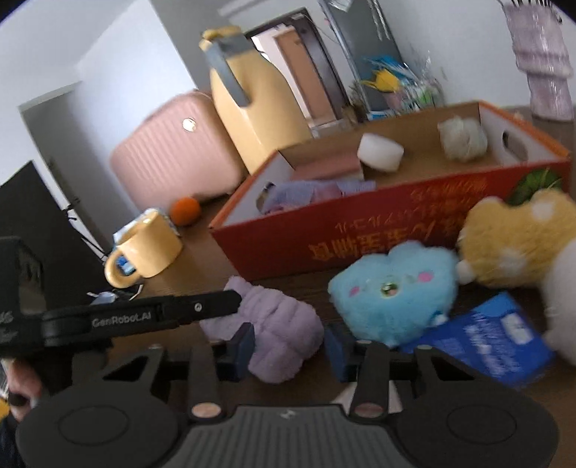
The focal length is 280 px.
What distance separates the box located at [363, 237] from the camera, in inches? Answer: 8.7
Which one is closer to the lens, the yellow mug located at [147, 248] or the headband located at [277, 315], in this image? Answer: headband
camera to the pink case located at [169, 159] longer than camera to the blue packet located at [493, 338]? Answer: yes
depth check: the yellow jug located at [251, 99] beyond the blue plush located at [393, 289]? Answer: yes
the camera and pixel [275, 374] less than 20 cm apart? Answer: yes
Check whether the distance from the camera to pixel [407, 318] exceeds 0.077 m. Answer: yes
